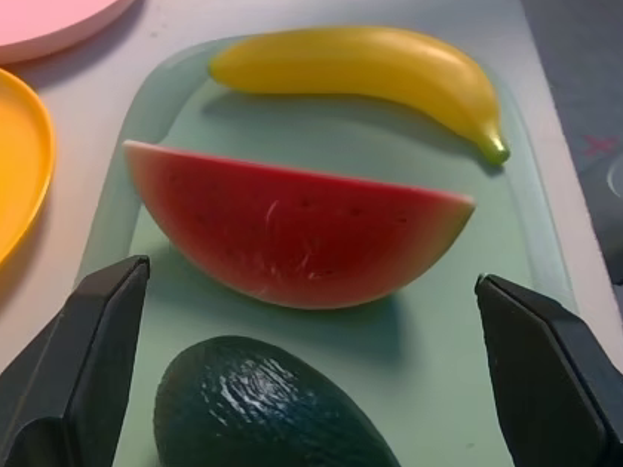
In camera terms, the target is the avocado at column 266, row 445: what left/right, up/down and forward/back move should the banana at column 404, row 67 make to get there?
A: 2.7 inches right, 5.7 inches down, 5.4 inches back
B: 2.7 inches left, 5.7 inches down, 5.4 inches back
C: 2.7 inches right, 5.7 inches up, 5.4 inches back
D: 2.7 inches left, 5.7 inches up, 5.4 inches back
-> B
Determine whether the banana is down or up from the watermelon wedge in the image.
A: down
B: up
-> B
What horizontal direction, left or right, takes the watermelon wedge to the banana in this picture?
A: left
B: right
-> B
